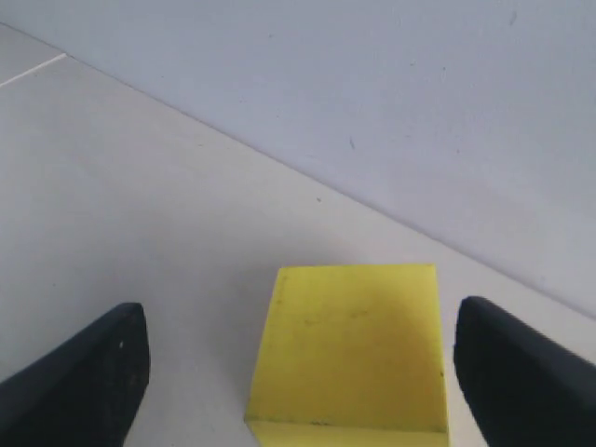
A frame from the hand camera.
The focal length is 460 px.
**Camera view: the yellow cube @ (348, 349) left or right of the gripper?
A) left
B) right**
B

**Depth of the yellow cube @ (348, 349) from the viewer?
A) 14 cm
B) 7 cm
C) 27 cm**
A

